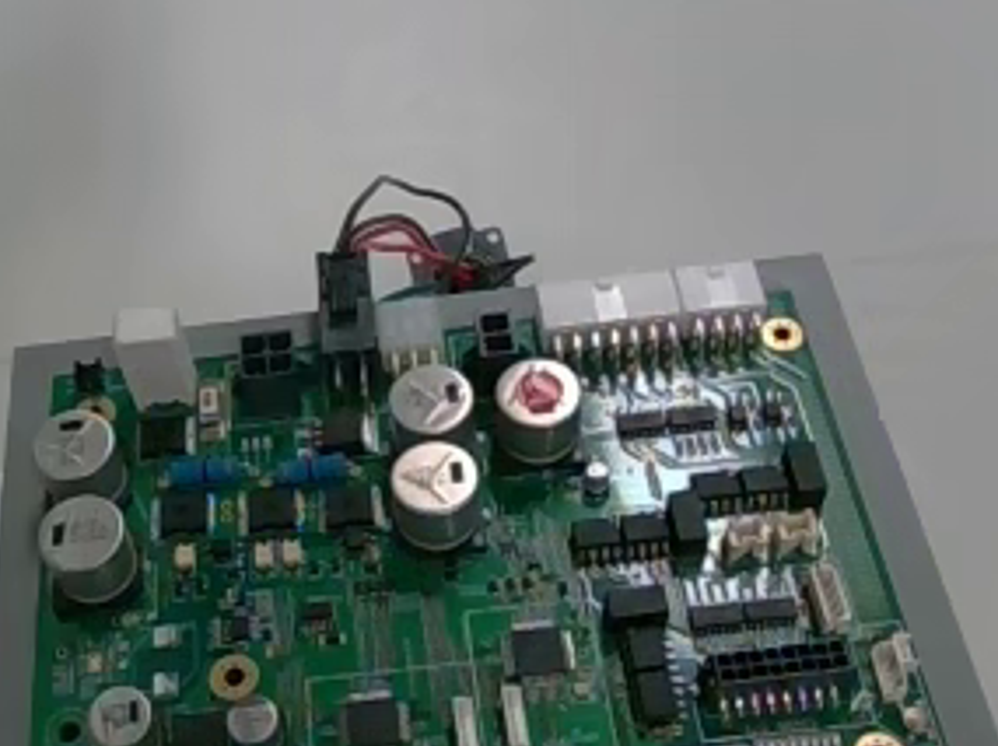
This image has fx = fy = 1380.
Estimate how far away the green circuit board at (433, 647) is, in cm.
27.3
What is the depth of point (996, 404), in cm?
45.9
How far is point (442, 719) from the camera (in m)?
0.26
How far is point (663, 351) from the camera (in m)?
0.31
